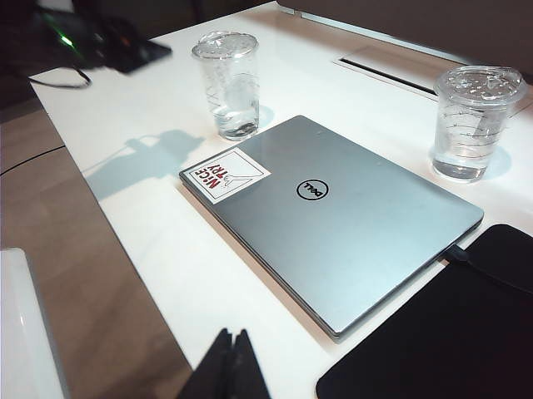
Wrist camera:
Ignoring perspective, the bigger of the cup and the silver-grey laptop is the silver-grey laptop.
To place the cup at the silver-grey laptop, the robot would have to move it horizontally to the right in the image.
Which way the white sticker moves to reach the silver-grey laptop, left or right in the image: right.
